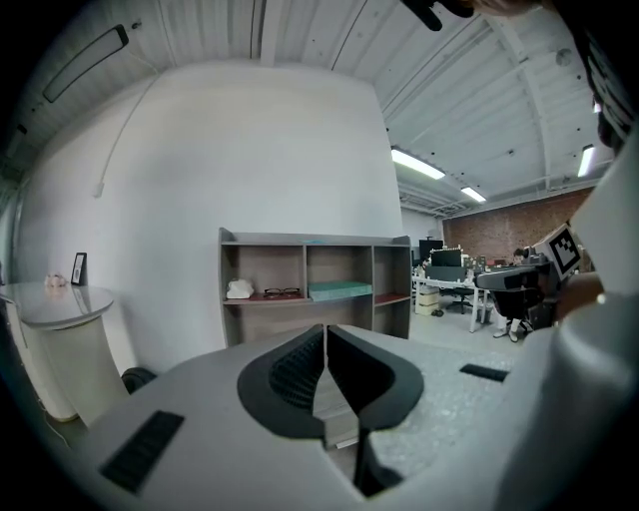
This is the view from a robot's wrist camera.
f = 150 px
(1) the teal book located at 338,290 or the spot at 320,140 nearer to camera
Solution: The teal book located at 338,290
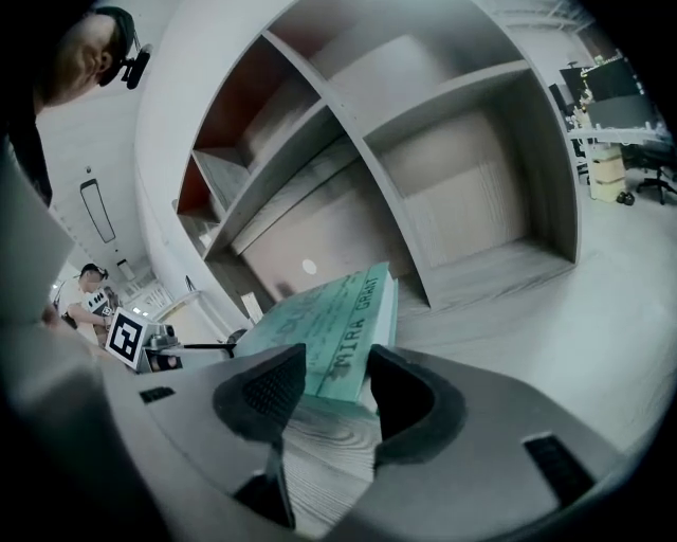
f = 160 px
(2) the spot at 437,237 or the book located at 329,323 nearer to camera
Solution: The book located at 329,323
